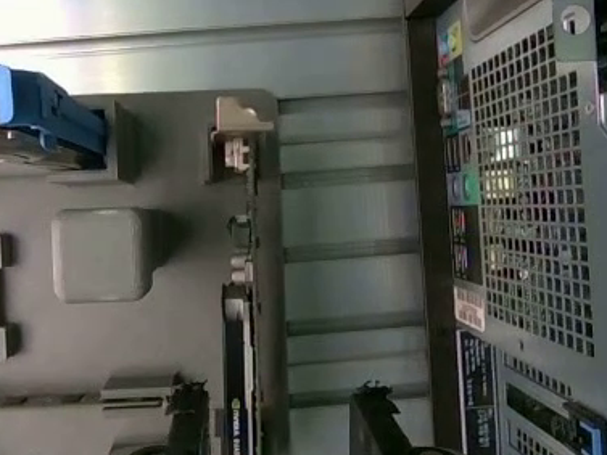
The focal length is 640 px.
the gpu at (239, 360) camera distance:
259 millimeters
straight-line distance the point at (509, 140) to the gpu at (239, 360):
140 millimeters
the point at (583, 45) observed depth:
195 millimeters
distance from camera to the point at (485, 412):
338 millimeters
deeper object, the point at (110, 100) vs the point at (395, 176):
The point at (395, 176)
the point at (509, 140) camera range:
260 millimeters
